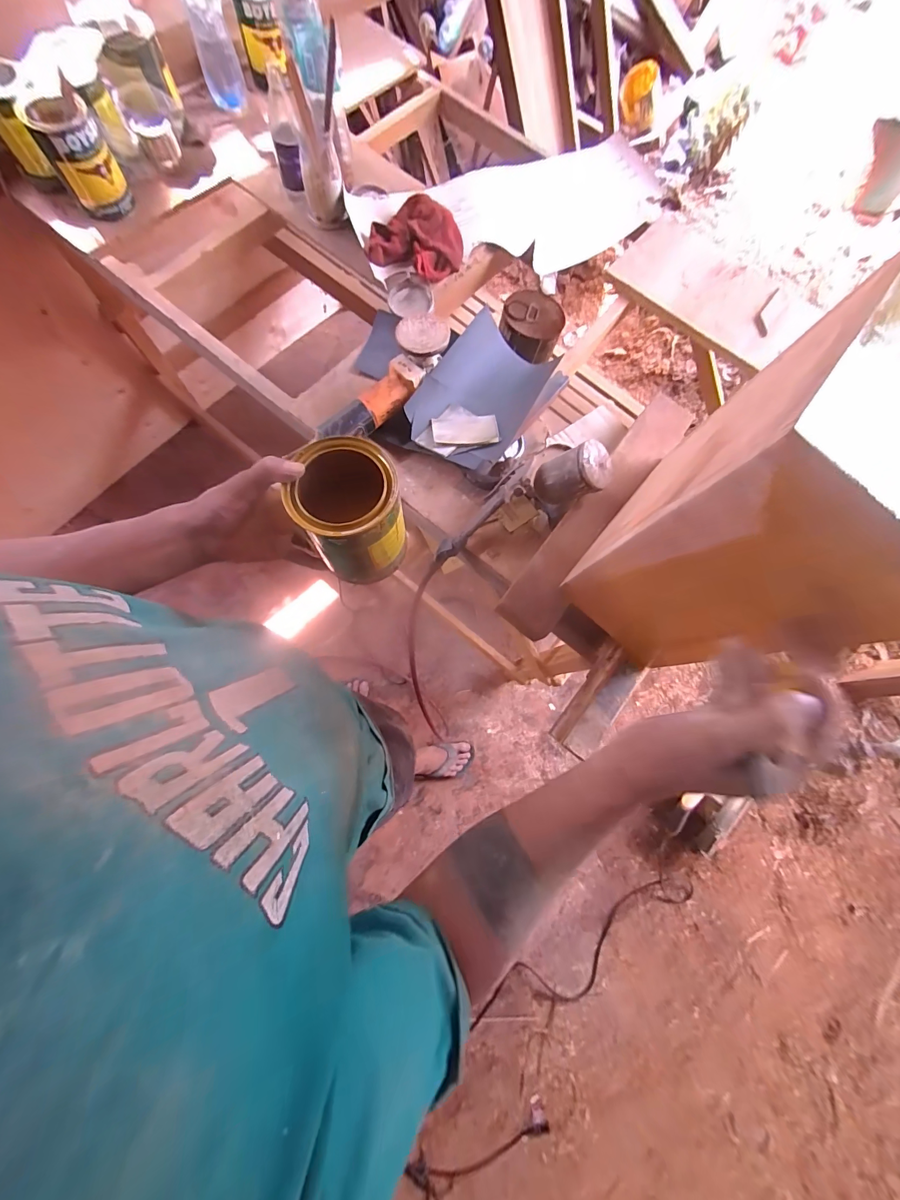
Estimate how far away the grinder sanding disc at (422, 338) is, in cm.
63.2
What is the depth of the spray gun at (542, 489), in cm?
64.4
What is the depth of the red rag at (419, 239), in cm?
79.0
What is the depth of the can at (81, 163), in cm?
68.2
